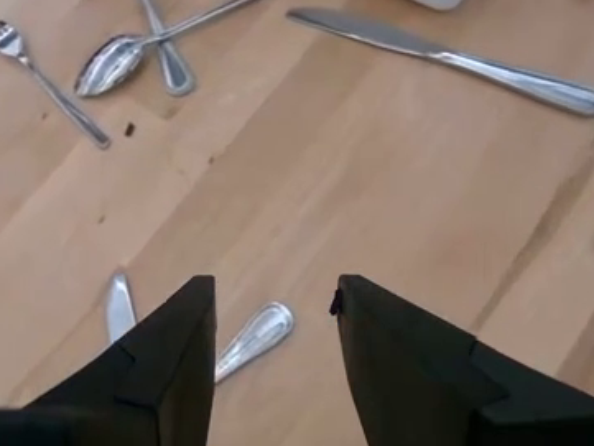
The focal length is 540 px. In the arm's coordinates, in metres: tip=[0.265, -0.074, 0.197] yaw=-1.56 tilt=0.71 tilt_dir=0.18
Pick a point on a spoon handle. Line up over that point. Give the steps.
Spoon handle: at (252, 339)
Where the gripper would land: (293, 369)
Offset right in the image ≈ -0.023 m
Offset up in the image ≈ 0.016 m
Image right, in the arm's axes = (cos(yaw), sin(yaw)) = (cos(-1.56), sin(-1.56)) = (0.011, -1.000)
Image up, in the arm's axes = (-sin(yaw), cos(yaw)) = (1.000, 0.011)
Move = offset right * image right + offset up * image up = -0.023 * (0.011, -1.000) + 0.016 * (1.000, 0.011) = (0.016, 0.023) m
New position = tip + move = (0.265, -0.074) + (0.016, 0.023) = (0.281, -0.051) m
Distance to move = sqrt(0.016^2 + 0.023^2) = 0.028 m
Lined up already (within 0.02 m)? 0.028 >= 0.02, so no
